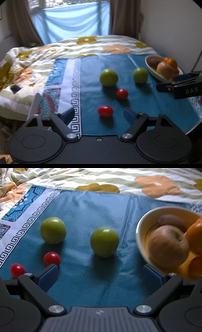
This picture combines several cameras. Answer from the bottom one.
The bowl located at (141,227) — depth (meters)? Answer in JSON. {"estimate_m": 0.280}
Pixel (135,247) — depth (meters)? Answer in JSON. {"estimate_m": 0.286}
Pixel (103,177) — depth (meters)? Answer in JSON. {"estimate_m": 0.885}
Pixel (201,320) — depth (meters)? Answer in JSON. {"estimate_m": 0.046}
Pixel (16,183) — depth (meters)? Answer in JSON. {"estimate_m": 0.947}
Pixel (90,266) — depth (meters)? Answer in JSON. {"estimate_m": 0.270}
